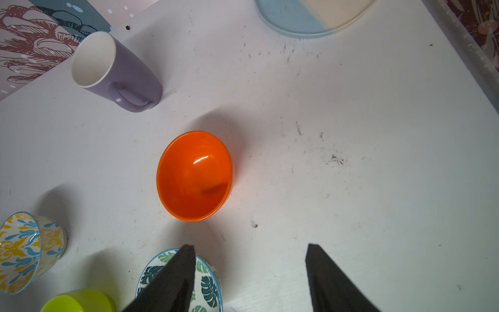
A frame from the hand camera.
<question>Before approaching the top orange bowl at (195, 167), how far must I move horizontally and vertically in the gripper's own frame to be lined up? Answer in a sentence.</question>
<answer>In the gripper frame, pointing the fingers straight at the top orange bowl at (195, 167) calls for a shift of 88 millimeters to the left and 52 millimeters down.</answer>
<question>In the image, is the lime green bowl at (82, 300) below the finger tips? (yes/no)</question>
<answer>Yes.</answer>
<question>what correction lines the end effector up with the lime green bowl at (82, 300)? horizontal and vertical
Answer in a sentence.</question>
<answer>Adjust 239 millimeters to the left and 197 millimeters down.</answer>
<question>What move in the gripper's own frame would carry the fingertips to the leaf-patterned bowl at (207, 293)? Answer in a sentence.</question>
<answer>It's 62 millimeters to the left, 187 millimeters down and 77 millimeters forward.</answer>
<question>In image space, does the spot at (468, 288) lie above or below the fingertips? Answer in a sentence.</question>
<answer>In the image, the spot at (468, 288) is below the fingertips.</answer>
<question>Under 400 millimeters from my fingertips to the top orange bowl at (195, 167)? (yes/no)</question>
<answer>Yes.</answer>
